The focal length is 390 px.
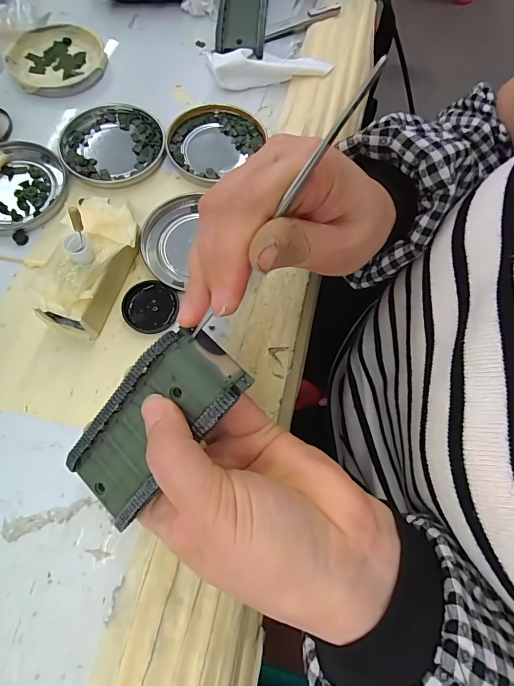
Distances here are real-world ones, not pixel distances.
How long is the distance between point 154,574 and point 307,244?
0.605 feet

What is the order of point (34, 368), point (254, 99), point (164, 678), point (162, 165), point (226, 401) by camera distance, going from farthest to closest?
point (254, 99) > point (162, 165) > point (34, 368) > point (164, 678) > point (226, 401)

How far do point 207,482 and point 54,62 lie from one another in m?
0.381

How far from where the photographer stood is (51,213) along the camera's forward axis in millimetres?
271

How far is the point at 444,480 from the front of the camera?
0.578 ft

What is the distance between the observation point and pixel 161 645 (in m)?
0.200

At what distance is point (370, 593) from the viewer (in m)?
0.151

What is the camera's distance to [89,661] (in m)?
0.202

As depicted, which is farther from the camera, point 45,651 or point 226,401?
point 45,651

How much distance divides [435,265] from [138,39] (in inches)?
13.49

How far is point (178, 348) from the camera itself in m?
0.175

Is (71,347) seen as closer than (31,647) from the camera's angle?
No

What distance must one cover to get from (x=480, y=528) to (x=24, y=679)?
22.0 cm

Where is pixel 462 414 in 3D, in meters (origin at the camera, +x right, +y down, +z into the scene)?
(0.089, 0.030, 0.173)

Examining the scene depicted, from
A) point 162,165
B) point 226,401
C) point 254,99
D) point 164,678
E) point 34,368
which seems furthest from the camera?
point 254,99

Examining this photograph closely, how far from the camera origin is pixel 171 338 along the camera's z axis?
6.83 inches

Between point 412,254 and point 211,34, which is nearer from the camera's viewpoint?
point 412,254

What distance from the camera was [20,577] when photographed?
0.210 m

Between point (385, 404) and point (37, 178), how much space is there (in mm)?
305

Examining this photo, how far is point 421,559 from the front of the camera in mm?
179

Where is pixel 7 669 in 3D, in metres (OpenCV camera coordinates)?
(-0.120, 0.154, 0.199)

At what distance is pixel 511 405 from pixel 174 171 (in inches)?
10.39

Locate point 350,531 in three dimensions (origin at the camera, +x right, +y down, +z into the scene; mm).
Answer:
(35, 71, 155)
